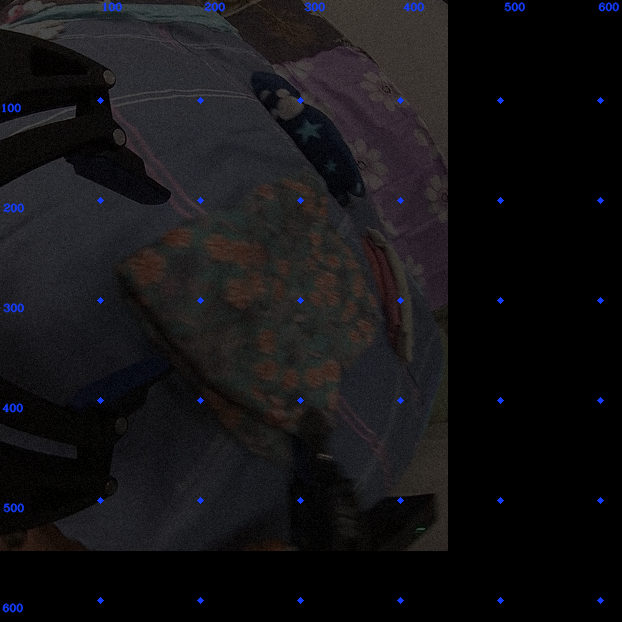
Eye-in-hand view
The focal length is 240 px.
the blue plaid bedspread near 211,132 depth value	25.2 centimetres
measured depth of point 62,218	13.3 centimetres
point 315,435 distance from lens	13.0 centimetres
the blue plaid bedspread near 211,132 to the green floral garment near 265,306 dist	21.6 centimetres
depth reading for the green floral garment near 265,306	18.3 centimetres
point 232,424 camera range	15.4 centimetres
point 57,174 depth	13.7 centimetres
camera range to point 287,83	41.8 centimetres
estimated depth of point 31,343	10.1 centimetres
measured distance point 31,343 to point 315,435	19.5 centimetres
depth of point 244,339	16.2 centimetres
